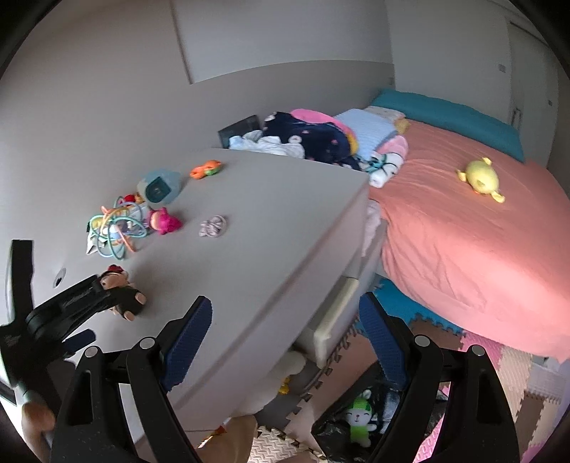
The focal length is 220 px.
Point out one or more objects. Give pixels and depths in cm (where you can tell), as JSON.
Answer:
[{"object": "pink bed", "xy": [481, 232]}, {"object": "doll", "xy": [121, 292], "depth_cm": 19.6}, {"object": "yellow plush", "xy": [481, 180]}, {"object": "black trash bag", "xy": [331, 431]}]

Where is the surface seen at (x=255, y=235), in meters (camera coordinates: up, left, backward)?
(0.006, 0.039, -0.294)

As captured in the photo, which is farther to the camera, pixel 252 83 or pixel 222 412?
pixel 252 83

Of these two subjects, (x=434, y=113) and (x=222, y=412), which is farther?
(x=434, y=113)

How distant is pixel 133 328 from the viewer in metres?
0.213

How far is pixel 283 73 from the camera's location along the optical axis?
681 mm

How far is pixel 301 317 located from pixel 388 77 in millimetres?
2437

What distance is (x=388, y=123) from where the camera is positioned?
0.896 m

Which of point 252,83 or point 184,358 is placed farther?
point 252,83

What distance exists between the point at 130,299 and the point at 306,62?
106.4 cm

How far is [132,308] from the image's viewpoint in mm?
212

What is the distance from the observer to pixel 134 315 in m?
0.218

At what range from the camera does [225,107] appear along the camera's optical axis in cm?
58.0

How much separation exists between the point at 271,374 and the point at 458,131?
1915mm

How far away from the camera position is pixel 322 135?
22.59 inches

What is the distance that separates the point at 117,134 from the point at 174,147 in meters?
0.178

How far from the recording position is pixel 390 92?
55.23 inches

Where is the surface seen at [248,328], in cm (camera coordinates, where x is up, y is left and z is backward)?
(-8.8, 3.6, -20.6)
